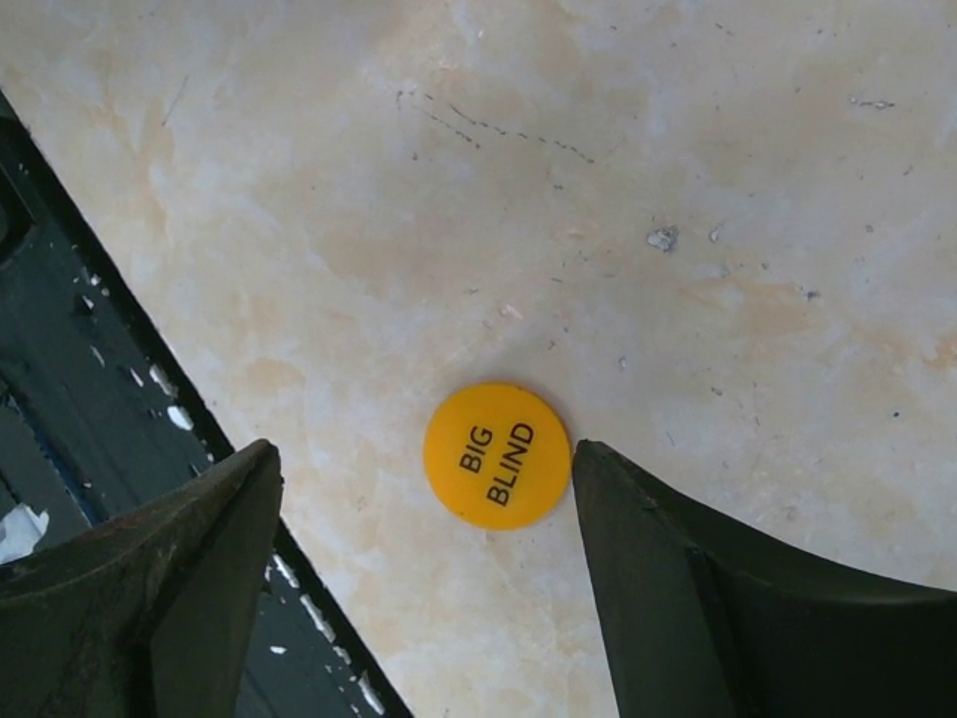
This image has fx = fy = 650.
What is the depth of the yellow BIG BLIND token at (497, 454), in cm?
21.2
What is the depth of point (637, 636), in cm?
10.4
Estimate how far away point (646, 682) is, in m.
0.100
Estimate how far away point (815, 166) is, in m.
0.181
